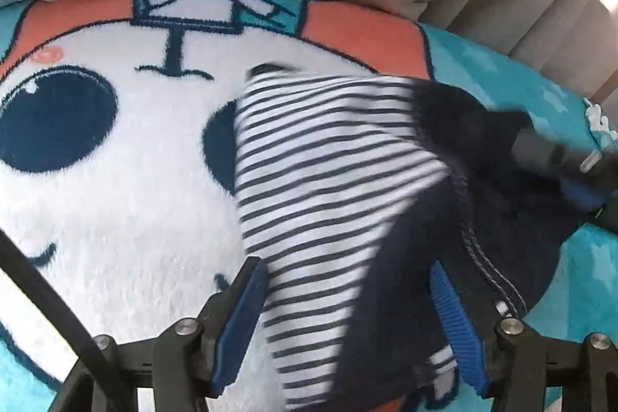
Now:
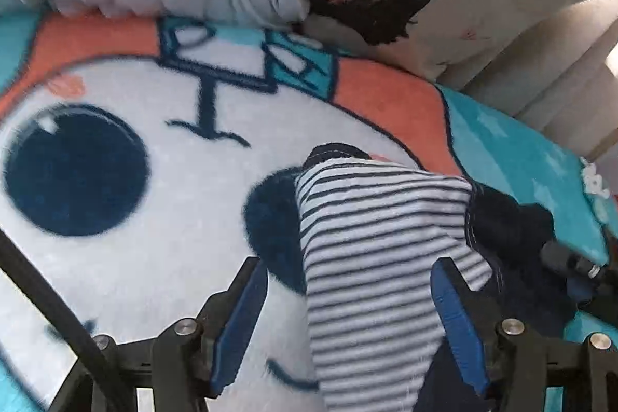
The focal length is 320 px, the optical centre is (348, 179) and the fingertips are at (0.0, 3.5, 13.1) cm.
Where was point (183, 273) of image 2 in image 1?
[142, 191]
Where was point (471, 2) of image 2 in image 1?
out of view
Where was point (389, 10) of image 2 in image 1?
out of view
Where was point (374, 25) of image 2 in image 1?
out of view
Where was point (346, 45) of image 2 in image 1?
out of view
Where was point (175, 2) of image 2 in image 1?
out of view
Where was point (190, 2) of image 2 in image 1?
out of view
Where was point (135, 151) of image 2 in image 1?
[106, 95]
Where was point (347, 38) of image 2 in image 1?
out of view
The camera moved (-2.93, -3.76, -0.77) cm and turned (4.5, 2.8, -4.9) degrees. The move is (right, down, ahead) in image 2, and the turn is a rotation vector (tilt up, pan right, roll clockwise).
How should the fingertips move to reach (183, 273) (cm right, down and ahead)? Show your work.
In image 1: (142, 191)
Lens distortion: too large to triangulate
Depth ≈ 13.4 cm
Right of the camera ≈ -7.9 cm
Down from the camera ≈ 4.5 cm
From the fingertips = (right, down, depth) - fingertips = (-7.9, 4.5, 13.4) - (0.0, 3.5, 13.1) = (-7.9, 1.0, 0.3) cm
Is that point where the fingertips would close? no
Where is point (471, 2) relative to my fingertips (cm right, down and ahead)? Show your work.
In image 1: out of view, so can't triangulate
Depth ≈ 23.5 cm
Right of the camera ≈ 10.7 cm
Down from the camera ≈ -15.5 cm
From the fingertips = (right, down, depth) - fingertips = (10.7, -15.5, 23.5) - (0.0, 3.5, 13.1) = (10.7, -19.0, 10.4) cm
Is that point where the fingertips would close? no
